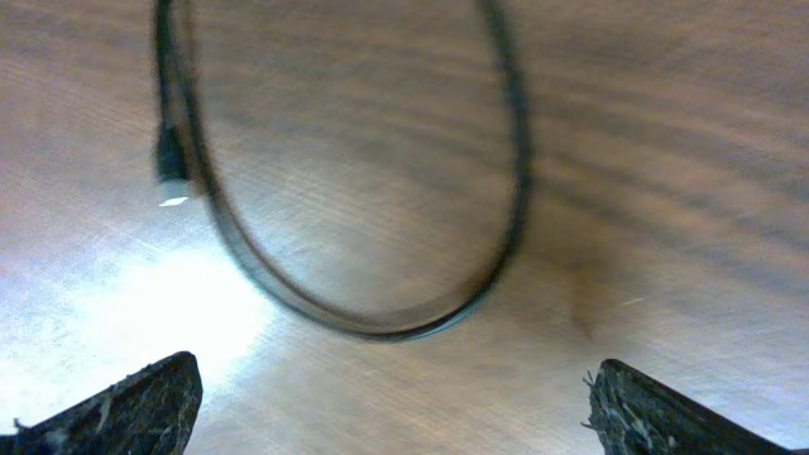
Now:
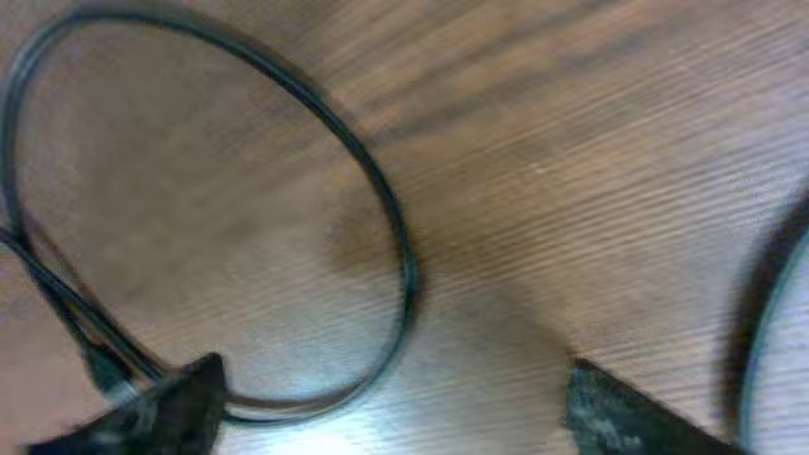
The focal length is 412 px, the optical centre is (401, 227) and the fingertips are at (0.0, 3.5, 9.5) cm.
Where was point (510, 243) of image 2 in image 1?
[572, 333]
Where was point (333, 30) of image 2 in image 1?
[594, 77]
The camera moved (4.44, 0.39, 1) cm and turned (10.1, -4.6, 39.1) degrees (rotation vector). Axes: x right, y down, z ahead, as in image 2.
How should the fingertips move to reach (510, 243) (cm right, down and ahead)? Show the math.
Same point in image 1: (572, 333)
Lens distortion: small
With the camera's turn undone = (572, 333) rotated by (-10.1, 4.6, -39.1) degrees = (673, 258)
Disparity in x = 673 - 510 = 163 px
Pixels from centre = 673 - 401 = 272 px
Depth = (focal length × move right - pixels from centre × move ahead) / disparity = (412 × 4.44 - 272 × 1) / 163 = (1829.28 - 272) / 163 = 1557.28 / 163 = 9.6 cm
Right of the camera = (x - centre x) × depth / focal length = (510 - 401) × 9.6 / 412 = 2.5 cm
Down from the camera = (y - centre y) × depth / focal length = (243 - 227) × 9.6 / 412 = 0.4 cm
Offset = (right, down, depth) - fingertips = (2.5, 0.4, 9.6) - (0.0, 3.5, 9.5) = (2.5, -3.1, 0.1) cm
Between the fingers? no
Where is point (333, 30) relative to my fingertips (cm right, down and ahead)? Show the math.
Same point in image 1: (594, 77)
Lens distortion: small
With the camera's turn undone = (594, 77) rotated by (-10.1, 4.6, -39.1) degrees = (507, 54)
Disparity in x = 507 - 333 = 174 px
Pixels from centre = 507 - 401 = 106 px
Depth = (focal length × move right - pixels from centre × move ahead) / disparity = (412 × 4.44 - 106 × 1) / 174 = (1829.28 - 106) / 174 = 1723.28 / 174 = 9.9 cm
Right of the camera = (x - centre x) × depth / focal length = (333 - 401) × 9.9 / 412 = -1.6 cm
Down from the camera = (y - centre y) × depth / focal length = (30 - 227) × 9.9 / 412 = -4.7 cm
Offset = (right, down, depth) - fingertips = (-1.6, -4.7, 9.9) - (0.0, 3.5, 9.5) = (-1.6, -8.2, 0.4) cm
Between the fingers? no
